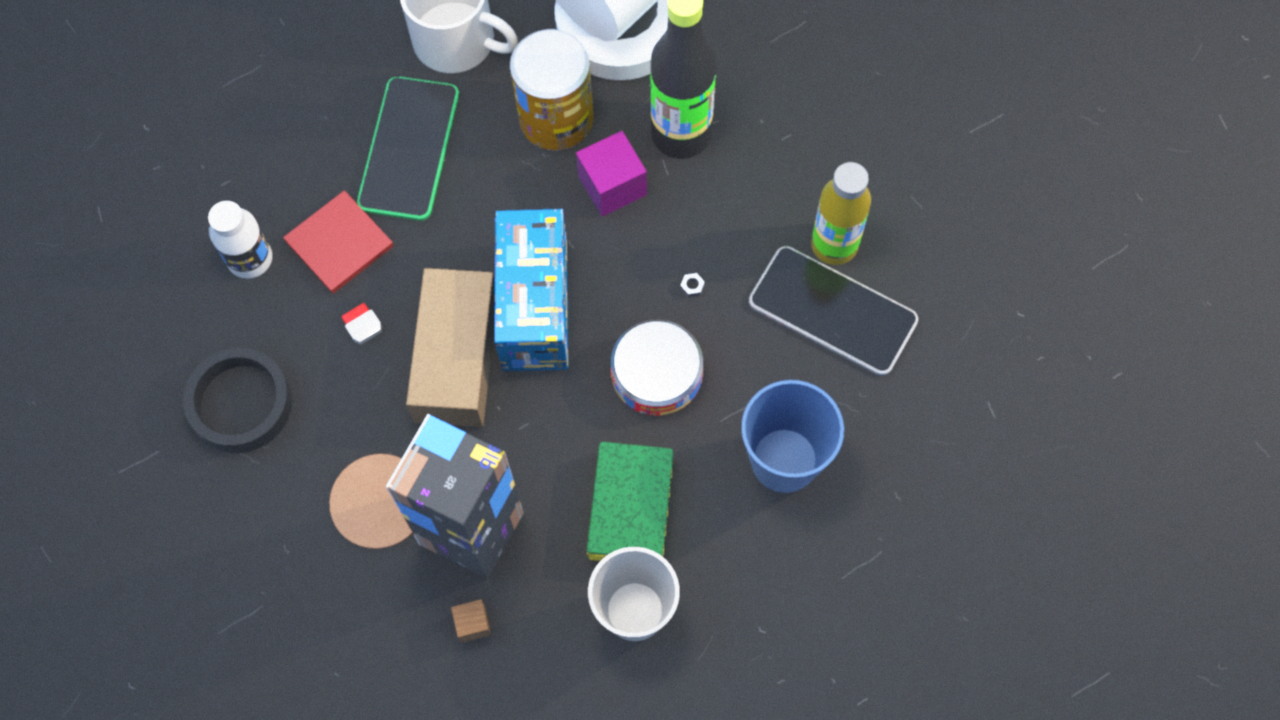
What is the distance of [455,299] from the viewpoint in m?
1.457

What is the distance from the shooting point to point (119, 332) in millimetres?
1505

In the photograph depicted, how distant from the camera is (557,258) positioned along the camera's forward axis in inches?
56.85

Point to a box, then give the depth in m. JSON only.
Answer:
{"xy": [452, 347], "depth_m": 1.440}

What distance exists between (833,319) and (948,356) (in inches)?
4.45

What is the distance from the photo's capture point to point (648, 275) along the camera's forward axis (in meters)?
1.520

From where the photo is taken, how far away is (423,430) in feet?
4.160

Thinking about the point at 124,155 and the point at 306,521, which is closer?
the point at 306,521

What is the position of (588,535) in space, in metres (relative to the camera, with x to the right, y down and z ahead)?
(-0.047, 0.159, 1.431)

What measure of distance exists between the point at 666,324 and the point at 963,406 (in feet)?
0.939

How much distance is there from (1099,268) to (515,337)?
565 millimetres

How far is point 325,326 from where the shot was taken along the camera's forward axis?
1.505 metres

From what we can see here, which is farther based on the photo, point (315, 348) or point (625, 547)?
point (315, 348)

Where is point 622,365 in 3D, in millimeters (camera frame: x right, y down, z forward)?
(-16, 5, 1451)

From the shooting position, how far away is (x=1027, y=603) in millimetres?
1405

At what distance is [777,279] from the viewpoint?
150.8 cm

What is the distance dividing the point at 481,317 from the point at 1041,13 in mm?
660

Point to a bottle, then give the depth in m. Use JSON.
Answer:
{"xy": [682, 83], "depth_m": 1.432}

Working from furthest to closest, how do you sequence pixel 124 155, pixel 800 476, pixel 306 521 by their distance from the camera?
pixel 124 155, pixel 306 521, pixel 800 476
